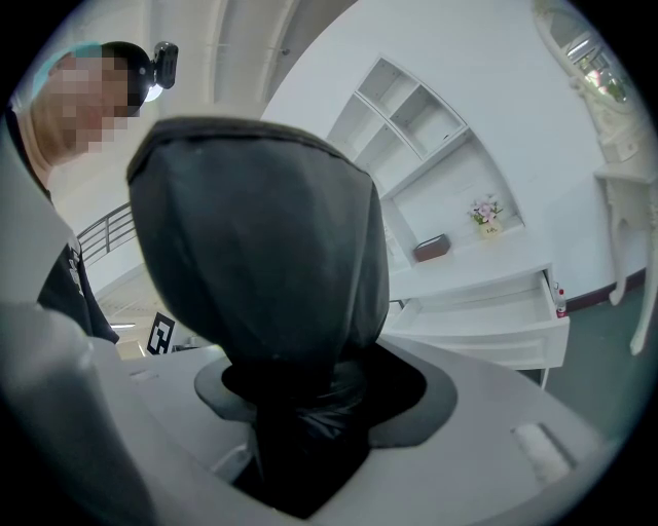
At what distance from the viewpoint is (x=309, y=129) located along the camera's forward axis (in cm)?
130.6

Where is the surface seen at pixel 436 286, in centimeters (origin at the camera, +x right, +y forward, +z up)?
(45.2, 56.2, -11.0)

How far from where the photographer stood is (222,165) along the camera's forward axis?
4.6cm

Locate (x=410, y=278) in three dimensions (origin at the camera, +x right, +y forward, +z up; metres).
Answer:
(0.471, 0.813, -0.110)

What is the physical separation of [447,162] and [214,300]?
114.2cm

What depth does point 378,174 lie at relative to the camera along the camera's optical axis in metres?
1.070

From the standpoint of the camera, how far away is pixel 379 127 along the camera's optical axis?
0.699 m

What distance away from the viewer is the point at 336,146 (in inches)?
40.03

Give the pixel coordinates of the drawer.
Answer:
(494, 313)

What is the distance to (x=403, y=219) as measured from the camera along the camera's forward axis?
107.6 centimetres

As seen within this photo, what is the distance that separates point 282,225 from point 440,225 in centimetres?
115.2

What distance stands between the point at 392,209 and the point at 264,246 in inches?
45.95

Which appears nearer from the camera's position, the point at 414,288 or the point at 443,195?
the point at 414,288

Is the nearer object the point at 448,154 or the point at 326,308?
the point at 326,308

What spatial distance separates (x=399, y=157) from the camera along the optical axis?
2.924ft

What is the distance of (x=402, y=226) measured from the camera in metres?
1.039

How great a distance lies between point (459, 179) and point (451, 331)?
32.60 inches
